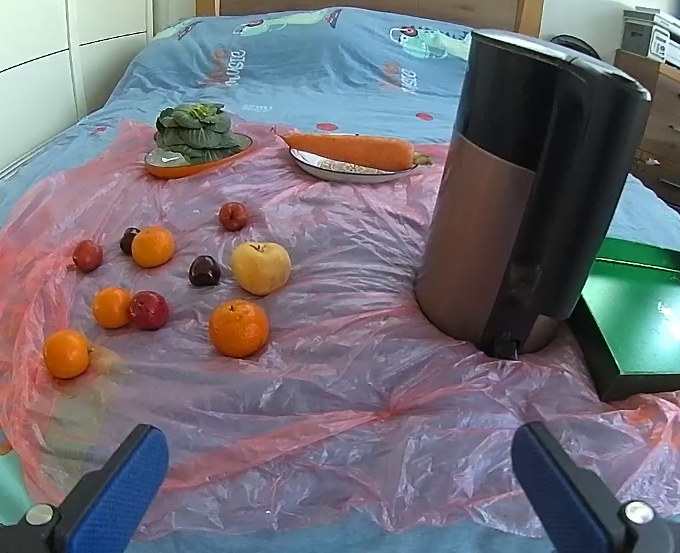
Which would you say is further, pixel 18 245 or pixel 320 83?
pixel 320 83

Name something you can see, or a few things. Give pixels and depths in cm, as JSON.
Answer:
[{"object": "kettle", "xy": [530, 181], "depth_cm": 23.5}]

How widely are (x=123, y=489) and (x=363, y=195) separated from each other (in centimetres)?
43.2

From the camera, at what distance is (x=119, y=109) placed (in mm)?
920

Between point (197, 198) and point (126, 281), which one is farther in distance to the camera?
point (197, 198)

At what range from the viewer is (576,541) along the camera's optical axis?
0.061 meters

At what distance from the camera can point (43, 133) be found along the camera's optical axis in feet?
3.468

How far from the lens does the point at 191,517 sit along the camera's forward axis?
0.190 m

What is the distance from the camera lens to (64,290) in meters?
0.331

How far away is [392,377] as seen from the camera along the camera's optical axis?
0.907ft

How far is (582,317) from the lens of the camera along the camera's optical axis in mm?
316

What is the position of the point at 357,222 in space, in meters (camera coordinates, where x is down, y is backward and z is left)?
(-0.057, -0.428, -0.018)

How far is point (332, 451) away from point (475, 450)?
90 mm

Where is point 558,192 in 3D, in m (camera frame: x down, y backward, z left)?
(-0.053, -0.217, -0.131)

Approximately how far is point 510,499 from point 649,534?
0.594 ft

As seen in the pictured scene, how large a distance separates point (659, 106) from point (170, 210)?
6.183ft

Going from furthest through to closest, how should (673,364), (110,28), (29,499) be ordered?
(110,28), (673,364), (29,499)

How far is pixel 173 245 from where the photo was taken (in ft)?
1.281
